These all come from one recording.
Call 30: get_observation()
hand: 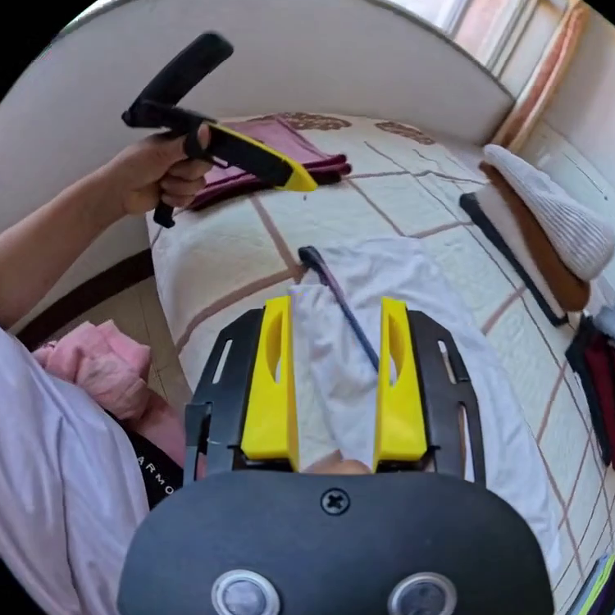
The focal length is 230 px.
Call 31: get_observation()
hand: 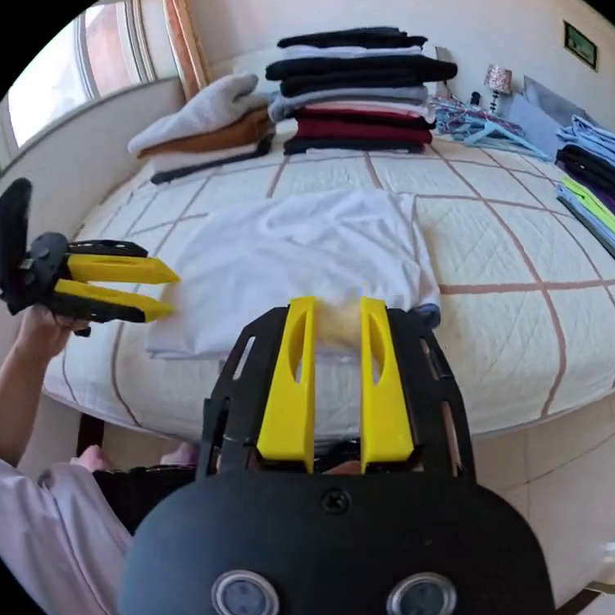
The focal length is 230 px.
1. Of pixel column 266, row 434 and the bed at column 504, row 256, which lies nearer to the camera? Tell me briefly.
Looks like pixel column 266, row 434.
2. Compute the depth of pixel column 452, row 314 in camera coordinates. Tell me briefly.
Maybe 206mm.
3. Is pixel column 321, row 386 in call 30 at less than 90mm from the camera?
No
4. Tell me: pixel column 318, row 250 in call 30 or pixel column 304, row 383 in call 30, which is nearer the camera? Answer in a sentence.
Pixel column 304, row 383 in call 30 is in front.
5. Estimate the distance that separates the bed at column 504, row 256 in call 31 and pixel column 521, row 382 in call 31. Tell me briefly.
Around 172mm.
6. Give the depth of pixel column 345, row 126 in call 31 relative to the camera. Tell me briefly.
446mm.
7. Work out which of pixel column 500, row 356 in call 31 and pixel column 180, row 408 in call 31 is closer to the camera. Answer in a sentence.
Pixel column 500, row 356 in call 31 is in front.
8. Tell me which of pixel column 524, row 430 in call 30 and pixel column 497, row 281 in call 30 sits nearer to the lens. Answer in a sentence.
Pixel column 524, row 430 in call 30 is closer to the camera.
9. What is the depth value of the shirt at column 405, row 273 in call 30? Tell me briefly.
Roughly 306mm.
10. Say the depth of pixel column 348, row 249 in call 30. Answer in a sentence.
The camera is 317mm from pixel column 348, row 249 in call 30.
